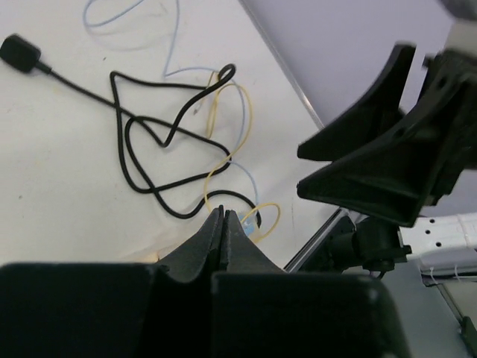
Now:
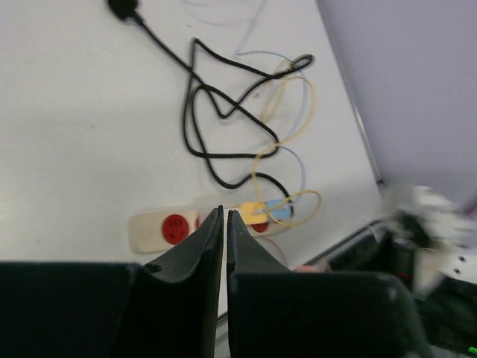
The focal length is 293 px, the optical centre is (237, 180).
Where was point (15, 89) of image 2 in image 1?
out of view
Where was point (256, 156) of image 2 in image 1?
[209, 174]
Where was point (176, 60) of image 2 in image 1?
[97, 99]
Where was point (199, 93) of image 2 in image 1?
[132, 127]
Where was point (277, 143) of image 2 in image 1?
[228, 156]
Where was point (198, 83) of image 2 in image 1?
[128, 117]
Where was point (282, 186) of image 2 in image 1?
[244, 196]
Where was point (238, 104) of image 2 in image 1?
[177, 125]
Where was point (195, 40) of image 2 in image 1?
[114, 73]
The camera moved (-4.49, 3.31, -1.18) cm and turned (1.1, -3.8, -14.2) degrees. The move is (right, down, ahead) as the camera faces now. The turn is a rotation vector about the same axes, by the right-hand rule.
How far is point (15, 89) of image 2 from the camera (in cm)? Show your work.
Match in image 1: out of view, so can't triangulate
Depth by eye ≈ 31.3 cm
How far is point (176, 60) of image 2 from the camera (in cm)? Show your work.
Match in image 1: (97, 99)
Lens distortion: small
With the camera's turn undone = (97, 99) rotated by (-1.1, 3.8, 14.2) degrees = (143, 79)
Parallax in x = 143 − 176 = -33 px
Pixels from centre = 143 − 237 = -94 px
Depth = (focal length × move right − pixels from centre × move ahead) / parallax = (293 × (-4.49) − (-94) × (-1.18)) / (-33) = (-1315.57 − 110.92) / (-33) = -1426.49 / (-33) = 43.2 cm
